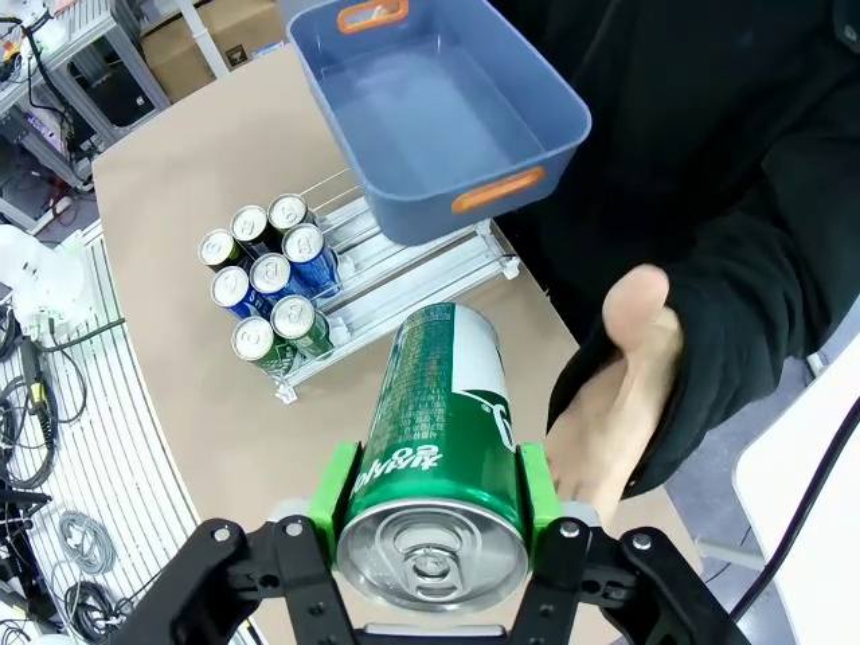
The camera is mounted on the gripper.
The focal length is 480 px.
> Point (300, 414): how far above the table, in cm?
Its height is 0.0 centimetres.
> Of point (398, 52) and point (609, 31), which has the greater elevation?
Point (609, 31) is higher.
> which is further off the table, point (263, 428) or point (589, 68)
It's point (589, 68).
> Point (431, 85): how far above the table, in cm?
It's 25.6 centimetres up.
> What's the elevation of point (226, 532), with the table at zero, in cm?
It's 54.5 centimetres up.
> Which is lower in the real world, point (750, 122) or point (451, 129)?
Point (451, 129) is lower.
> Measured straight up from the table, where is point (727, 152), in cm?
Its height is 31.6 centimetres.
